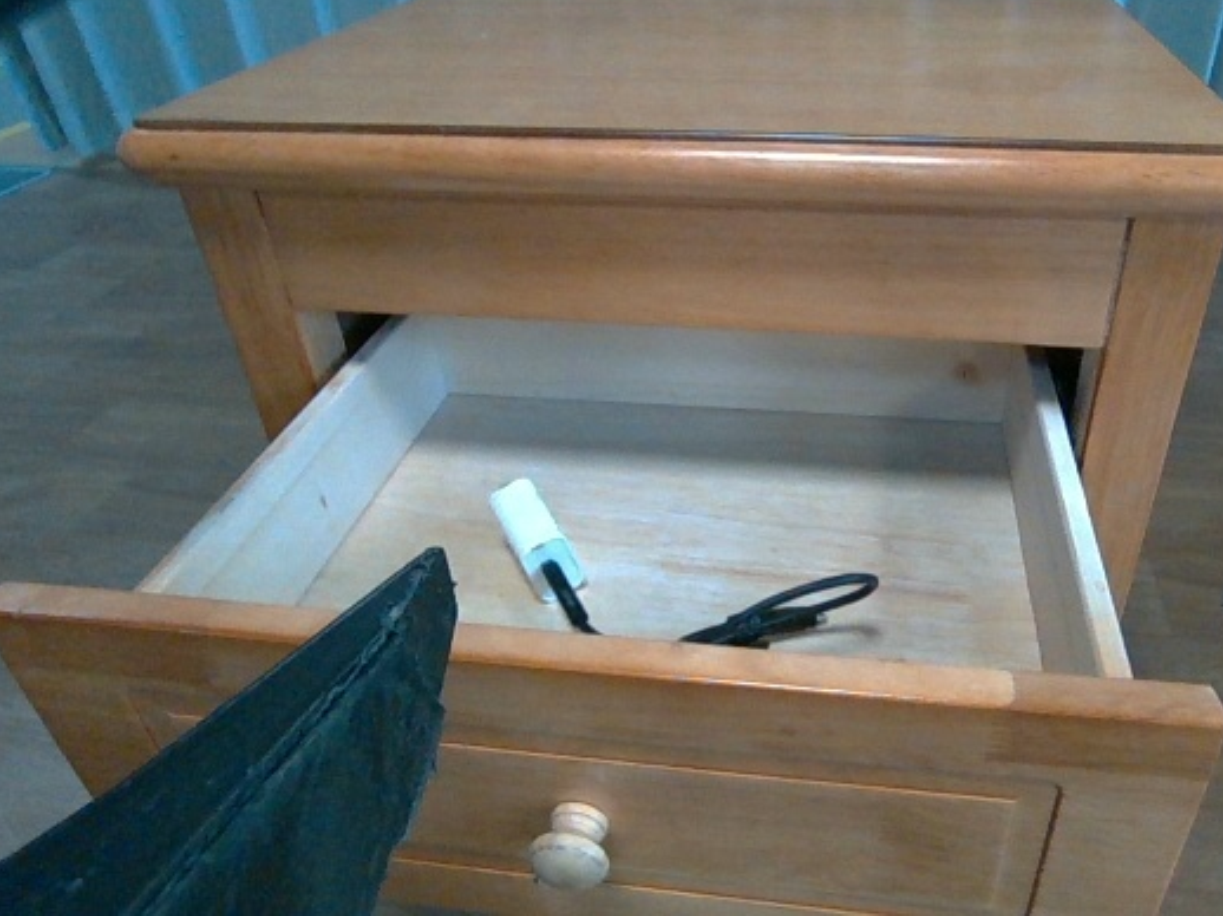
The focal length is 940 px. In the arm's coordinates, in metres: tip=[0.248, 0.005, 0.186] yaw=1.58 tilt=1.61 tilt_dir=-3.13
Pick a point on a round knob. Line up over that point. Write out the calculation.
Round knob: at (570, 858)
Spot straight below the gripper: (819, 856)
Gap right in the picture ~ -0.068 m
Gap up in the picture ~ 0.101 m
Picture right, in the arm's axes = (cos(yaw), sin(yaw)) = (cos(1.58), sin(1.58)) = (-0.009, 1.000)
Picture up, in the arm's axes = (-sin(yaw), cos(yaw)) = (-1.000, -0.009)
Move = gap right * picture right + gap up * picture up = -0.068 * (-0.009, 1.000) + 0.101 * (-1.000, -0.009) = (-0.100, -0.069) m
Target = tip + move = (0.248, 0.005) + (-0.100, -0.069) = (0.148, -0.064) m
Distance to move = sqrt((-0.100)**2 + (-0.069)**2) = 0.121 m
Already lined up (within 0.02 m)? 0.121 >= 0.02, so no
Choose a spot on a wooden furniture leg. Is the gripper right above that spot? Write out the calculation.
Wooden furniture leg: at (1136, 383)
Spot straight below the gripper: (819, 856)
Gap right in the picture ~ 0.159 m
Gap up in the picture ~ 0.283 m
Picture right, in the arm's axes = (cos(yaw), sin(yaw)) = (cos(1.58), sin(1.58)) = (-0.009, 1.000)
Picture up, in the arm's axes = (-sin(yaw), cos(yaw)) = (-1.000, -0.009)
Move = gap right * picture right + gap up * picture up = 0.159 * (-0.009, 1.000) + 0.283 * (-1.000, -0.009) = (-0.284, 0.156) m
Target = tip + move = (0.248, 0.005) + (-0.284, 0.156) = (-0.036, 0.161) m
Distance to move = sqrt((-0.284)**2 + 0.156**2) = 0.324 m
Lined up (within 0.02 m)? 0.324 >= 0.02, so no
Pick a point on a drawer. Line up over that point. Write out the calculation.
Drawer: at (952, 749)
Spot straight below the gripper: (819, 856)
Gap right in the picture ~ 0.045 m
Gap up in the picture ~ 0.103 m
Picture right, in the arm's axes = (cos(yaw), sin(yaw)) = (cos(1.58), sin(1.58)) = (-0.009, 1.000)
Picture up, in the arm's axes = (-sin(yaw), cos(yaw)) = (-1.000, -0.009)
Move = gap right * picture right + gap up * picture up = 0.045 * (-0.009, 1.000) + 0.103 * (-1.000, -0.009) = (-0.103, 0.044) m
Target = tip + move = (0.248, 0.005) + (-0.103, 0.044) = (0.145, 0.049) m
Distance to move = sqrt((-0.103)**2 + 0.044**2) = 0.112 m
Already lined up (within 0.02 m)? 0.112 >= 0.02, so no
